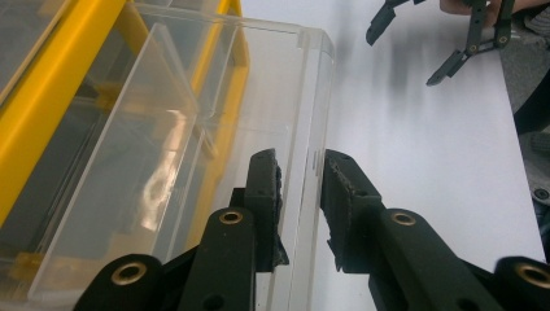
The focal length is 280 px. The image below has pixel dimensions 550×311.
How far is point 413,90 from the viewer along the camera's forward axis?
347 millimetres

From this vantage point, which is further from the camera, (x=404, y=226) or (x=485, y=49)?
(x=485, y=49)

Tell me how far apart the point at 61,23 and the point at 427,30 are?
42.5 cm

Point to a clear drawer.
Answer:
(196, 161)

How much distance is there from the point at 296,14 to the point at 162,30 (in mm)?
318

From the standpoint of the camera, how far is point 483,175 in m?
0.303

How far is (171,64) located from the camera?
0.162 m

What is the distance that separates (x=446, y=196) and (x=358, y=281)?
5.17 inches

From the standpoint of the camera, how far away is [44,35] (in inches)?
3.76

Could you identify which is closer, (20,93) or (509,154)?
(20,93)

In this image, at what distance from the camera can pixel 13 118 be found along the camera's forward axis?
85 millimetres

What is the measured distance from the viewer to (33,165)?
89 mm

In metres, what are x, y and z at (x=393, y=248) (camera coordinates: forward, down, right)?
(0.063, 0.021, 0.027)

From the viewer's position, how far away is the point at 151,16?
118 mm

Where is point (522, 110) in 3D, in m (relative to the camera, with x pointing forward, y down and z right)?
(0.479, -0.077, 0.424)

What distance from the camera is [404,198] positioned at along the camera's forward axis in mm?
294

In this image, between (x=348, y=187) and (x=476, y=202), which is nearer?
(x=348, y=187)

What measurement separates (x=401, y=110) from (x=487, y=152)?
0.338ft
